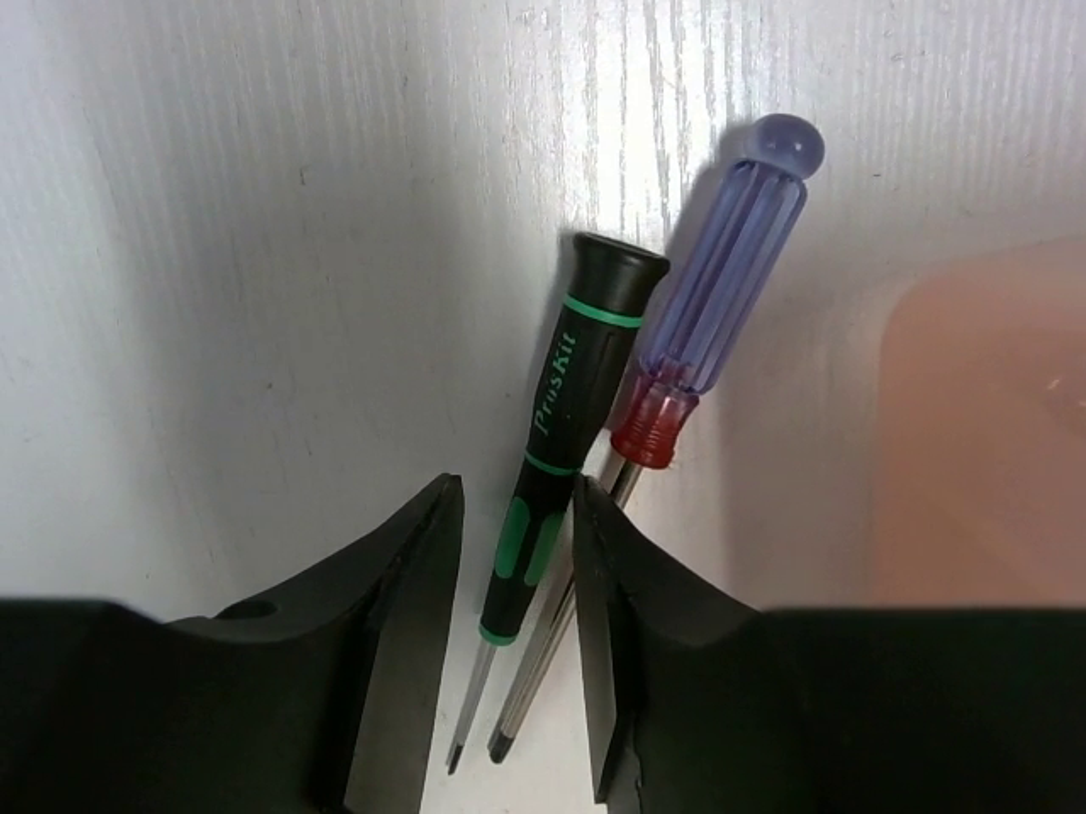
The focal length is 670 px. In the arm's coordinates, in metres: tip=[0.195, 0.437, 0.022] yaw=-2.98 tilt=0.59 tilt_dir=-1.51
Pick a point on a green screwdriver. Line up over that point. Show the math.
Green screwdriver: at (616, 275)
Going straight down, the gripper lands at: (515, 490)
Offset right in the image ≈ 0.019 m
Offset up in the image ≈ 0.049 m
Image right, in the arm's axes = (cos(yaw), sin(yaw)) = (cos(-2.98), sin(-2.98)) = (-0.987, -0.161)
Image up, in the arm's axes = (-sin(yaw), cos(yaw)) = (0.161, -0.987)
Move = offset right × image right + offset up × image up = 0.019 × (-0.987, -0.161) + 0.049 × (0.161, -0.987) = (-0.011, -0.051) m
Target = tip + move = (0.195, 0.437) + (-0.011, -0.051) = (0.184, 0.386) m
Distance to move = √((-0.011)² + (-0.051)²) = 0.052 m
Lined up to begin with (within 0.02 m)? 0.052 ≥ 0.02, so no
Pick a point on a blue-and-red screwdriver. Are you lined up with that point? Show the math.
Blue-and-red screwdriver: at (688, 343)
Going straight down, the gripper lands at: (515, 490)
Offset right in the image ≈ 0.035 m
Offset up in the image ≈ 0.035 m
Image right, in the arm's axes = (cos(yaw), sin(yaw)) = (cos(-2.98), sin(-2.98)) = (-0.987, -0.161)
Image up, in the arm's axes = (-sin(yaw), cos(yaw)) = (0.161, -0.987)
Move = offset right × image right + offset up × image up = 0.035 × (-0.987, -0.161) + 0.035 × (0.161, -0.987) = (-0.029, -0.040) m
Target = tip + move = (0.195, 0.437) + (-0.029, -0.040) = (0.166, 0.397) m
Distance to move = √((-0.029)² + (-0.040)²) = 0.049 m
Lined up (within 0.02 m)? 0.049 ≥ 0.02, so no
